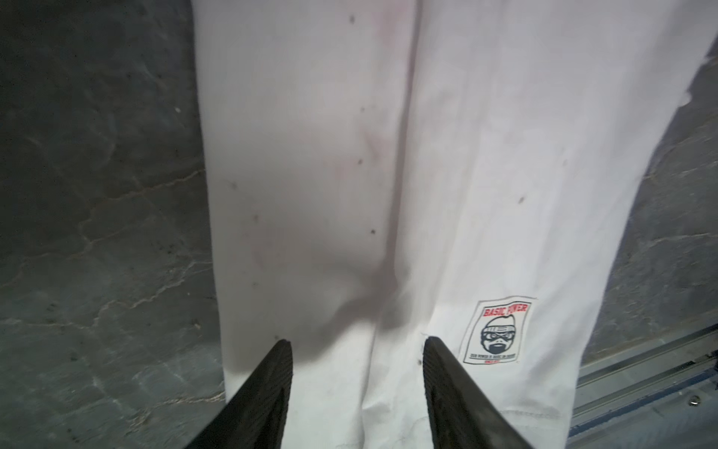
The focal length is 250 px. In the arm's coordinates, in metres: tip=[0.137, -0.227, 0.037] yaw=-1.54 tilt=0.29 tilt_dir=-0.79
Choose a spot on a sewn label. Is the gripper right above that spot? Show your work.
Sewn label: pixel (497, 332)
Going straight down, the gripper lands at: (344, 317)
Gap right in the image ≈ 0.079 m
Gap up in the image ≈ -0.014 m
Image right, in the arm's axes = (cos(yaw), sin(yaw)) = (cos(-1.54), sin(-1.54)) = (0.031, -1.000)
Image up, in the arm's axes = (-sin(yaw), cos(yaw)) = (1.000, 0.031)
Move = gap right * image right + gap up * image up = 0.079 * (0.031, -1.000) + (-0.014) * (1.000, 0.031) = (-0.012, -0.079) m
Goal = tip + move = (0.137, -0.227) + (-0.012, -0.079) = (0.125, -0.306) m
Distance to move = sqrt((-0.012)^2 + (-0.079)^2) = 0.080 m
Lined up (within 0.02 m)? 0.080 >= 0.02, so no
